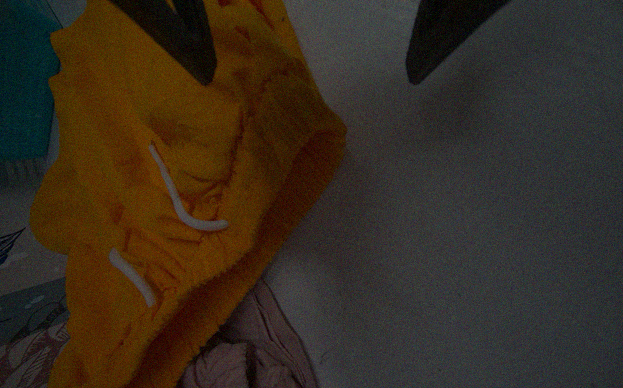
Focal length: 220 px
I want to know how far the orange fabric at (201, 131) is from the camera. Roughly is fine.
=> 128 millimetres from the camera.
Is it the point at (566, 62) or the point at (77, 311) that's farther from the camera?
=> The point at (77, 311), it's more distant.
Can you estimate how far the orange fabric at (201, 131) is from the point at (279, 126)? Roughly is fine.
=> Just about 56 millimetres.
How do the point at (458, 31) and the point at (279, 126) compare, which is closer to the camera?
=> The point at (458, 31) is in front.
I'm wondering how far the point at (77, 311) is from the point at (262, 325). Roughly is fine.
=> Approximately 209 millimetres.
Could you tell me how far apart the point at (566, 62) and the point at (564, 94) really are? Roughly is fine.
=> Just about 11 millimetres.
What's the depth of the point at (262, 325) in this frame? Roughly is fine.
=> The point at (262, 325) sits about 154 millimetres away.
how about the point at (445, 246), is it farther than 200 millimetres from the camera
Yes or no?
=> No
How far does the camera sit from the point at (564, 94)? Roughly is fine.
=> 85 millimetres.
